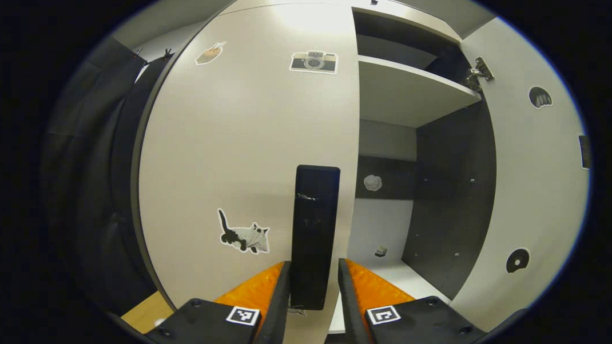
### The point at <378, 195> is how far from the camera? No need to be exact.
0.45 m.

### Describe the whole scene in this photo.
A fisheye view shows a pale cabinet with one side open, revealing light shelves and dark panels inside. Stickers, including a camera and a dark animal, decorate the doors. A gripper with orange and black fingers reaches up from the bottom toward a long black piece on the closed door.

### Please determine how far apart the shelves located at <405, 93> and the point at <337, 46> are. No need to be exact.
0.17 m.

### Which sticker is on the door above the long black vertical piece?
A camera sticker

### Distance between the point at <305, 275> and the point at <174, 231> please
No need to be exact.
0.16 m.

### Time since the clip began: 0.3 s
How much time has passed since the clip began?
0.3 s

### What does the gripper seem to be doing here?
Opening or closing a cabinet door

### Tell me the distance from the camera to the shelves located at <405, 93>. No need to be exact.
0.27 m.

